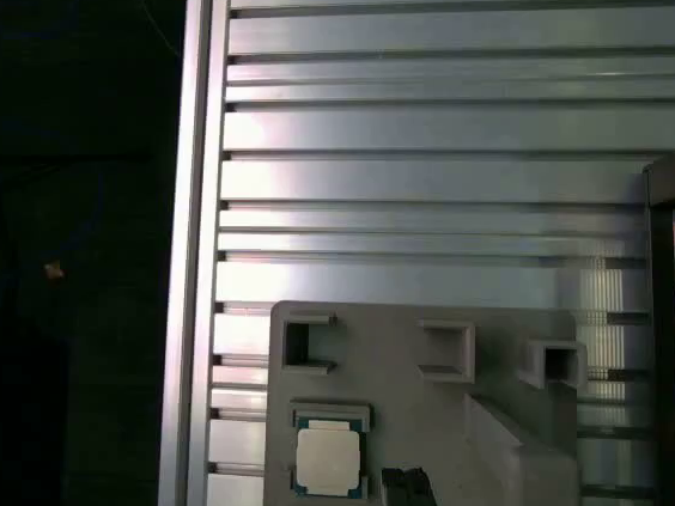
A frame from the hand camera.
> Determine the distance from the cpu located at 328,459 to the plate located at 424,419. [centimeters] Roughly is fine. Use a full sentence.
Taking depth into account, the cpu located at 328,459 and the plate located at 424,419 are 7 centimeters apart.
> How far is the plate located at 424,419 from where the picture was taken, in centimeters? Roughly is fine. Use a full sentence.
The estimated depth of the plate located at 424,419 from the camera is 33 centimeters.
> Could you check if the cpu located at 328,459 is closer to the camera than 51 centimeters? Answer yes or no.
yes
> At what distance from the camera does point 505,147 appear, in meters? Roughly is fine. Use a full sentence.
Point 505,147 appears at a camera distance of 0.35 meters.
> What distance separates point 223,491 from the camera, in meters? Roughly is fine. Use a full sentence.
The estimated depth of point 223,491 from the camera is 0.35 meters.
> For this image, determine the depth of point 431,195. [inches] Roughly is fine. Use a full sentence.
Looking through the camera, point 431,195 is about 14 inches away.
